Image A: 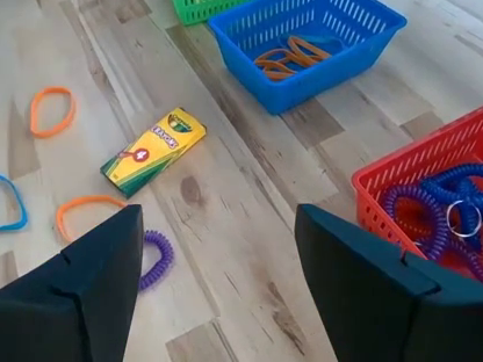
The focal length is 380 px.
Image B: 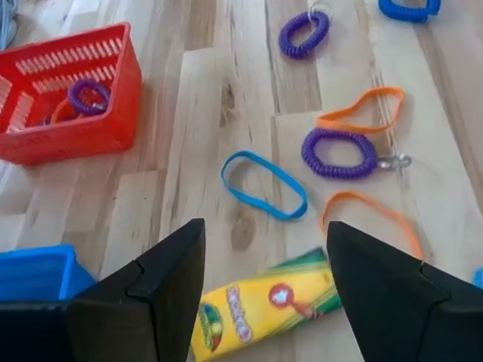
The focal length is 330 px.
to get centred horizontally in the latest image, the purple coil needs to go left.
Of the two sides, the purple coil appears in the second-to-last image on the left.
